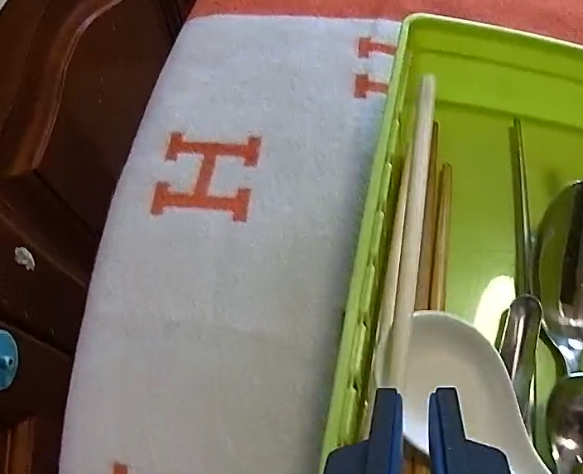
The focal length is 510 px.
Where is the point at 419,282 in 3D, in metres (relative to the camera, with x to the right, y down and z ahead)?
(0.048, 0.017, 0.186)

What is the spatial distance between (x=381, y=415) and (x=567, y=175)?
157 mm

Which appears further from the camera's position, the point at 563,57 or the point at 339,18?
the point at 339,18

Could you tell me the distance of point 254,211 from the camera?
0.709 feet

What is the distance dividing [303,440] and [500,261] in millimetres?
103

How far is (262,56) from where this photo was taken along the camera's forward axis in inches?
10.13

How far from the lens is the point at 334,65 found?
249mm

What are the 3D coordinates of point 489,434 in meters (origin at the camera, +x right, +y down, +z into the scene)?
(0.061, 0.063, 0.144)

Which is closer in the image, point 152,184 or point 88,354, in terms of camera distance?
point 88,354

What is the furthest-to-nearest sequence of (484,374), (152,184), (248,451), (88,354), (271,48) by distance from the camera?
(271,48) → (152,184) → (88,354) → (248,451) → (484,374)

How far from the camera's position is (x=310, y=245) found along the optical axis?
0.676 feet

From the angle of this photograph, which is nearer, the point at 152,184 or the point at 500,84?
the point at 500,84

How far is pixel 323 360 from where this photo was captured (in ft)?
0.606

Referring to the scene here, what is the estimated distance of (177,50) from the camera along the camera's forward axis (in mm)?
269

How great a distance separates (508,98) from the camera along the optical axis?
0.212m

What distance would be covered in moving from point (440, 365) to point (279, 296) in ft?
0.236

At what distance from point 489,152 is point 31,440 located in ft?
1.111

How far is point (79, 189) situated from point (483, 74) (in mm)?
303

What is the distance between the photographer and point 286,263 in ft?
0.668

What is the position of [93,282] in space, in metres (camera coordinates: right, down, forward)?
(-0.089, 0.018, 0.214)

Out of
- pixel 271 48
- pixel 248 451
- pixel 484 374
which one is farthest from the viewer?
pixel 271 48

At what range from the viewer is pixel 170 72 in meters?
0.262

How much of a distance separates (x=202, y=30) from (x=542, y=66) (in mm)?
184
